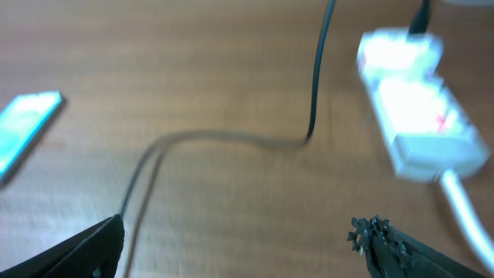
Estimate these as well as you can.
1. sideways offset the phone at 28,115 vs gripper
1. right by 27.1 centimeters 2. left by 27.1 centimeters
2
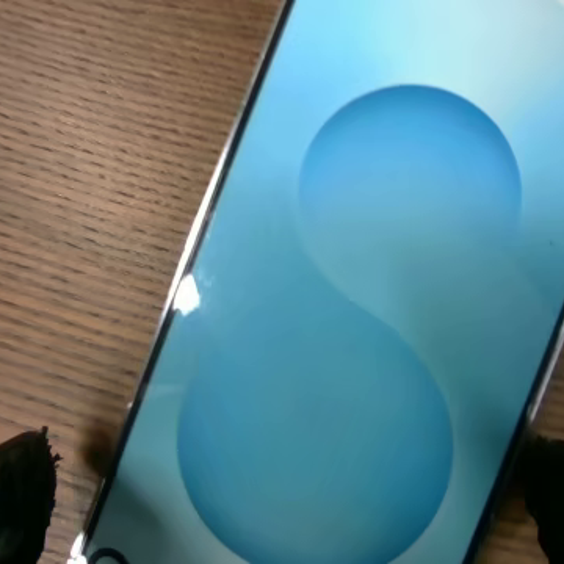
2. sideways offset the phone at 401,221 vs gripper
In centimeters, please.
Right by 2.0 centimeters.
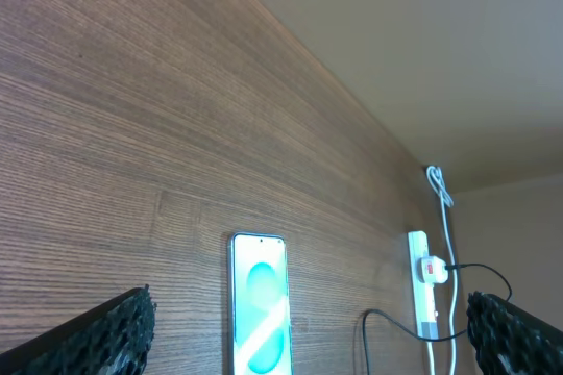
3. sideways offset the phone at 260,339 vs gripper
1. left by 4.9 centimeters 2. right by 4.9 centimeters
1
